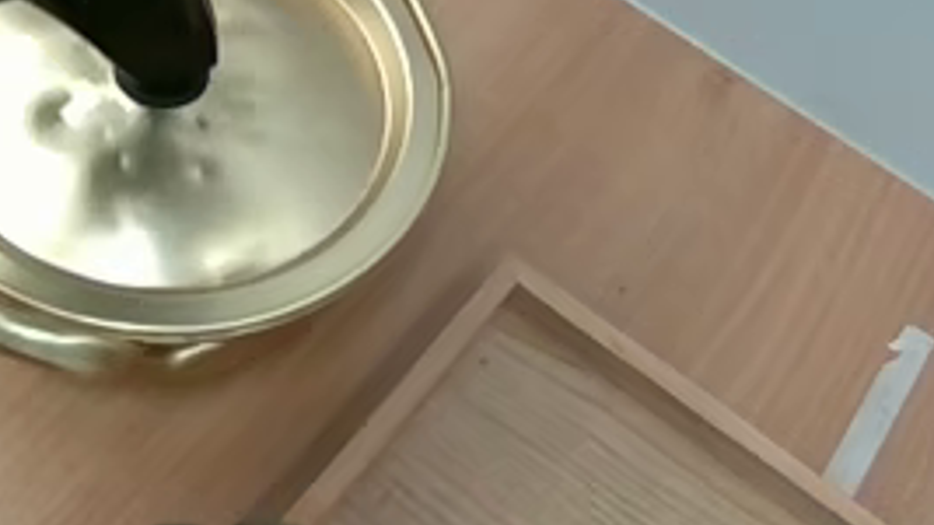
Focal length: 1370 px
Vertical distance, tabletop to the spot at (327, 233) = 6.8 cm.
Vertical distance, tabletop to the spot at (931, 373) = 0.0 cm.
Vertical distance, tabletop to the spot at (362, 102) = 6.8 cm.
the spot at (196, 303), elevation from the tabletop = 7.0 cm.
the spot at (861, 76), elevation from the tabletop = 3.1 cm.
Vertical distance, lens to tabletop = 39.2 cm.
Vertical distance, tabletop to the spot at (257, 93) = 7.1 cm.
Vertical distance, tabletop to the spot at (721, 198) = 0.0 cm.
